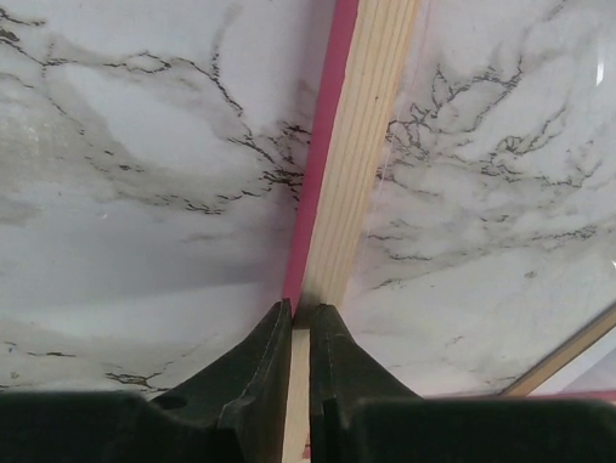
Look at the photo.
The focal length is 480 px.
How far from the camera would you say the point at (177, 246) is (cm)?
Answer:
15.1
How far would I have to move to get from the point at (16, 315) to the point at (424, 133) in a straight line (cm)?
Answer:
14.1
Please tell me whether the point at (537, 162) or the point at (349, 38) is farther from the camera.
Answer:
point at (537, 162)
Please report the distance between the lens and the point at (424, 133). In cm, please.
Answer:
15.4
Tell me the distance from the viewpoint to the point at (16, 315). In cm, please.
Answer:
14.9
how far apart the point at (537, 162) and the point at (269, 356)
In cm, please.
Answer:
12.7
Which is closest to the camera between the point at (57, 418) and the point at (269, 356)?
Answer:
point at (57, 418)
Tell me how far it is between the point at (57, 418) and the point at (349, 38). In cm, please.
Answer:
11.7
